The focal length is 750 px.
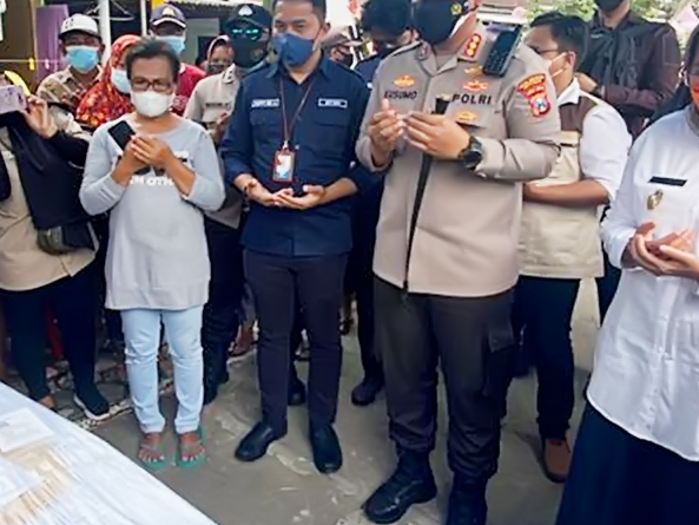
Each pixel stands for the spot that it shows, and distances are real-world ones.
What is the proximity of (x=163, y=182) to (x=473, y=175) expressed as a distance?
116 centimetres

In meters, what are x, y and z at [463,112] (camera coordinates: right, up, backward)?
(0.35, 0.46, -2.40)

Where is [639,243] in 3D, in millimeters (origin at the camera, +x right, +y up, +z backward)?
(652, 40, -1763)

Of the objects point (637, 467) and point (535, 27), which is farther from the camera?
point (535, 27)

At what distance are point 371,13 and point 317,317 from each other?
1.82 metres

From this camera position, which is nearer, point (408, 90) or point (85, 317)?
point (408, 90)

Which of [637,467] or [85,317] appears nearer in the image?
[637,467]

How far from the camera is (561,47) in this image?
3018 mm

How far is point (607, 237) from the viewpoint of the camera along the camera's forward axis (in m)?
1.97

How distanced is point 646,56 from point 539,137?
73.5 inches

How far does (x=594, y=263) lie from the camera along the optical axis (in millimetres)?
2948

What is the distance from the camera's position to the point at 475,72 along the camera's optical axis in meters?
2.41

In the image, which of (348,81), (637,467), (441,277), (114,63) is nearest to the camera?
(637,467)

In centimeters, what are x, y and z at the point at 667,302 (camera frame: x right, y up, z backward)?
(74, -10, -182)

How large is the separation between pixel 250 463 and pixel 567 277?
1.44 meters

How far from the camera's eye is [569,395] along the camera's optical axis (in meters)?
3.07

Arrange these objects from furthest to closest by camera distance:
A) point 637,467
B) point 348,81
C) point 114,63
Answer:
point 114,63
point 348,81
point 637,467

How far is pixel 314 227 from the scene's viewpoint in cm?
285

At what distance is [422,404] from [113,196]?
135cm

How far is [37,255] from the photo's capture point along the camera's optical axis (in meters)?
3.01

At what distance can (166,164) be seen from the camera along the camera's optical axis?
2734mm

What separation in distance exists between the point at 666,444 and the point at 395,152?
3.95 ft

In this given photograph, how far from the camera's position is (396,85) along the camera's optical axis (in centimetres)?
252
